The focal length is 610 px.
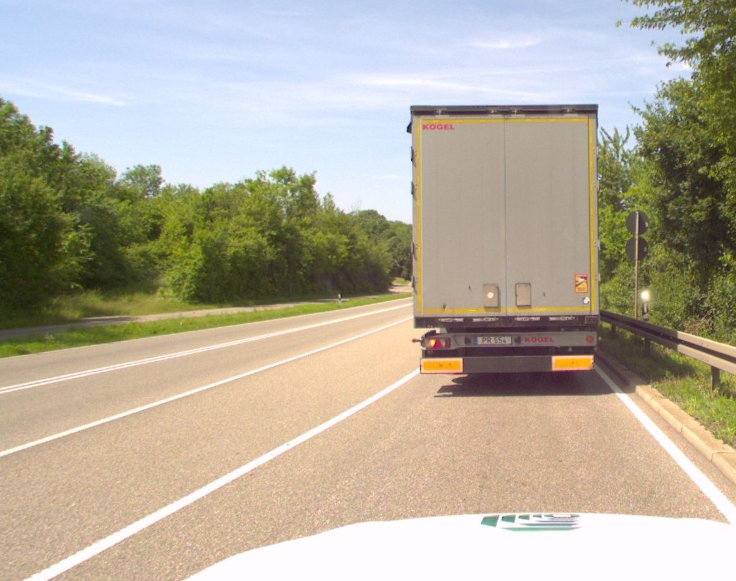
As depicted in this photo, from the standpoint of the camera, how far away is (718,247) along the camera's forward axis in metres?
13.5

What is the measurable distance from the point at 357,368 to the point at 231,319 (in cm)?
2131

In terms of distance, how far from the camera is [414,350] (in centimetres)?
1471

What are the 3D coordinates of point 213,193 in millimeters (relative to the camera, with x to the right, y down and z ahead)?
(-17716, -11842, 82031)

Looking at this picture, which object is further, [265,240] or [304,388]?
[265,240]

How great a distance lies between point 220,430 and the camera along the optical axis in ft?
23.5

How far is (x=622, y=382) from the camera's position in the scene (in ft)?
28.4

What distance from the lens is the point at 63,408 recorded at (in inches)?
359

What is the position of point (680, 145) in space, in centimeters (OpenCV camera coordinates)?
(744, -344, 1319)

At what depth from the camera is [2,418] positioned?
871 cm

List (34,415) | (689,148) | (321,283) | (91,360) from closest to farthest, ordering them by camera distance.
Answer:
(34,415) < (689,148) < (91,360) < (321,283)

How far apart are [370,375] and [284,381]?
1375 mm

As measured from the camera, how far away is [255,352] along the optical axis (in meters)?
15.5

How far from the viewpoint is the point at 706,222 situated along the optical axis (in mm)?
13731

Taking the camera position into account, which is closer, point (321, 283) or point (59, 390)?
point (59, 390)

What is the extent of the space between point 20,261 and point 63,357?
54.6ft

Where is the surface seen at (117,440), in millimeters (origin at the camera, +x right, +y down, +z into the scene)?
(-2403, 1502, 7047)

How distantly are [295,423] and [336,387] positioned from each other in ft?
7.83

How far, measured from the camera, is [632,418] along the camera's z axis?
6.42 meters

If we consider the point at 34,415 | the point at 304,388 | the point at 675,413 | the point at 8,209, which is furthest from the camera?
the point at 8,209

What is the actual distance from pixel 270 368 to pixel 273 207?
46.3 meters

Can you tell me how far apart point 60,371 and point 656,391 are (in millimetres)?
11127

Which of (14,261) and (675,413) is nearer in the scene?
(675,413)
